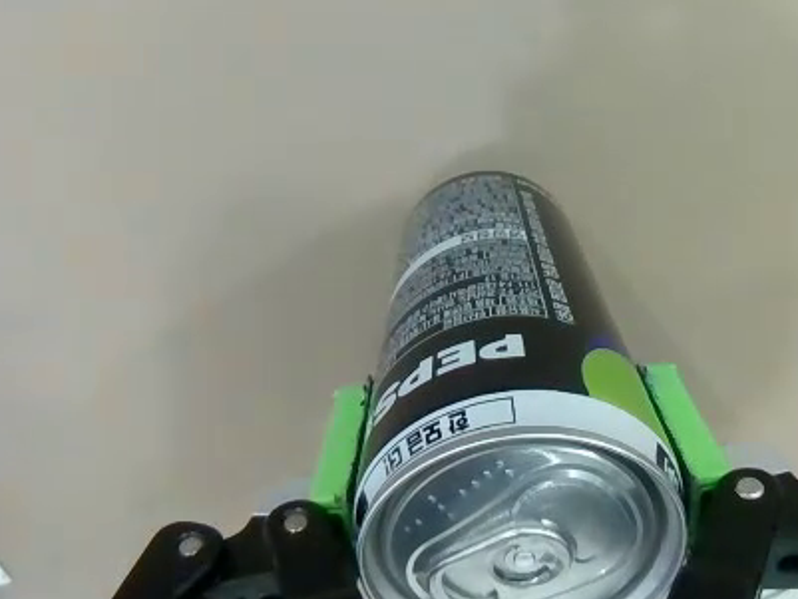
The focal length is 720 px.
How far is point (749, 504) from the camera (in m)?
0.10
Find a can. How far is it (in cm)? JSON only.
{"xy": [520, 510], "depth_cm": 10.4}
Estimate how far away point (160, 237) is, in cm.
25.9
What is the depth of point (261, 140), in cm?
24.8
